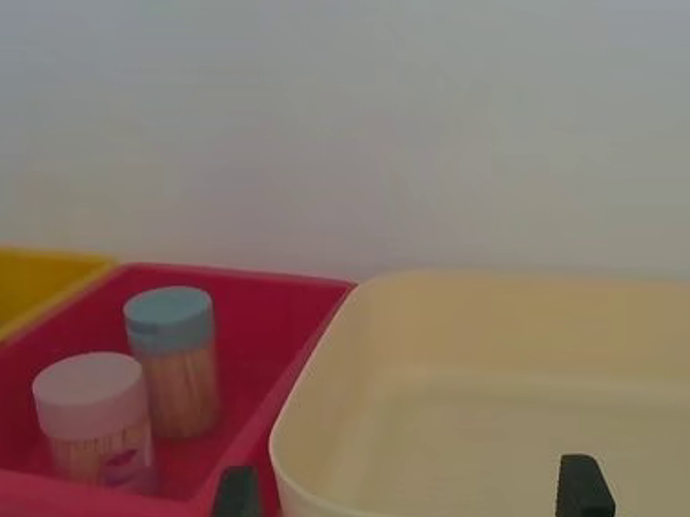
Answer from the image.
- whats closer to the camera the surface at (255, 20) or the surface at (131, 401)
Tell me briefly.
- Pretty sure it's the surface at (131, 401).
- Give me the range from the camera to the surface at (678, 426). (in millimetres) Tell me briefly.
- It's about 415 millimeters away.
- Guess how far the surface at (685, 394) is from the lens. (in millimetres) Tell me briefly.
- Around 442 millimeters.
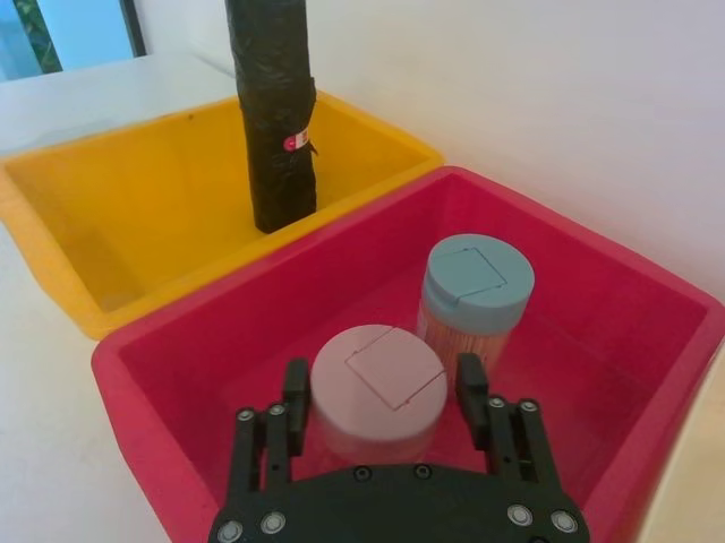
- whats closer to the camera the surface at (460, 115) or the surface at (122, 19)
Tell me briefly.
- Pretty sure it's the surface at (460, 115).
- Give me the range from the camera to the surface at (505, 61). (in millimetres) Tell me briefly.
- It's about 299 millimeters away.
- Guess how far the surface at (321, 246) is from the lens. (in millimetres) Tell me briefly.
- Around 228 millimeters.
